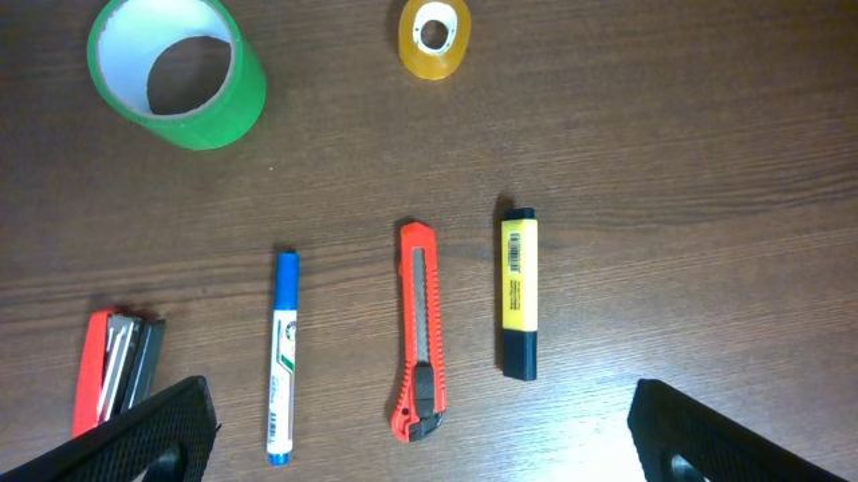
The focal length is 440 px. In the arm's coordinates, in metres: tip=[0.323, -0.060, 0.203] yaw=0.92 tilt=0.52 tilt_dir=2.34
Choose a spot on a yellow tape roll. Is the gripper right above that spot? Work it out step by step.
Yellow tape roll: at (433, 60)
Where the gripper would land: (400, 315)
Error right in the picture ≈ 0.021 m
Error up in the picture ≈ 0.178 m
Picture right, in the arm's axes = (cos(yaw), sin(yaw)) = (cos(0.92), sin(0.92)) = (0.606, 0.796)
Picture up, in the arm's axes = (-sin(yaw), cos(yaw)) = (-0.796, 0.606)
Move = error right × picture right + error up × picture up = 0.021 × (0.606, 0.796) + 0.178 × (-0.796, 0.606) = (-0.129, 0.125) m
Target = tip + move = (0.323, -0.060) + (-0.129, 0.125) = (0.194, 0.065) m
Distance to move = √((-0.129)² + 0.125²) = 0.180 m
Lined up (within 0.02 m)? 0.180 ≥ 0.02, so no
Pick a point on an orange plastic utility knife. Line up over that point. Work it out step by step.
Orange plastic utility knife: at (421, 407)
Where the gripper would land: (400, 315)
Error right in the picture ≈ 0.015 m
Error up in the picture ≈ -0.060 m
Picture right, in the arm's axes = (cos(yaw), sin(yaw)) = (cos(0.92), sin(0.92)) = (0.606, 0.796)
Picture up, in the arm's axes = (-sin(yaw), cos(yaw)) = (-0.796, 0.606)
Move = error right × picture right + error up × picture up = 0.015 × (0.606, 0.796) + (-0.060) × (-0.796, 0.606) = (0.057, -0.024) m
Target = tip + move = (0.323, -0.060) + (0.057, -0.024) = (0.380, -0.084) m
Distance to move = √(0.057² + (-0.024)²) = 0.062 m
Already lined up (within 0.02 m)? 0.062 ≥ 0.02, so no
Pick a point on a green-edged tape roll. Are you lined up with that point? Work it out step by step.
Green-edged tape roll: at (141, 26)
Where the gripper would land: (400, 315)
Error right in the picture ≈ -0.169 m
Error up in the picture ≈ 0.186 m
Picture right, in the arm's axes = (cos(yaw), sin(yaw)) = (cos(0.92), sin(0.92)) = (0.606, 0.796)
Picture up, in the arm's axes = (-sin(yaw), cos(yaw)) = (-0.796, 0.606)
Move = error right × picture right + error up × picture up = -0.169 × (0.606, 0.796) + 0.186 × (-0.796, 0.606) = (-0.250, -0.022) m
Target = tip + move = (0.323, -0.060) + (-0.250, -0.022) = (0.073, -0.082) m
Distance to move = √((-0.250)² + (-0.022)²) = 0.251 m
Lined up (within 0.02 m)? 0.251 ≥ 0.02, so no
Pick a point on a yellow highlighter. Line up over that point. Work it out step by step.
Yellow highlighter: at (519, 233)
Where the gripper would land: (400, 315)
Error right in the picture ≈ 0.080 m
Error up in the picture ≈ 0.057 m
Picture right, in the arm's axes = (cos(yaw), sin(yaw)) = (cos(0.92), sin(0.92)) = (0.606, 0.796)
Picture up, in the arm's axes = (-sin(yaw), cos(yaw)) = (-0.796, 0.606)
Move = error right × picture right + error up × picture up = 0.080 × (0.606, 0.796) + 0.057 × (-0.796, 0.606) = (0.003, 0.098) m
Target = tip + move = (0.323, -0.060) + (0.003, 0.098) = (0.326, 0.038) m
Distance to move = √(0.003² + 0.098²) = 0.098 m
Already lined up (within 0.02 m)? 0.098 ≥ 0.02, so no
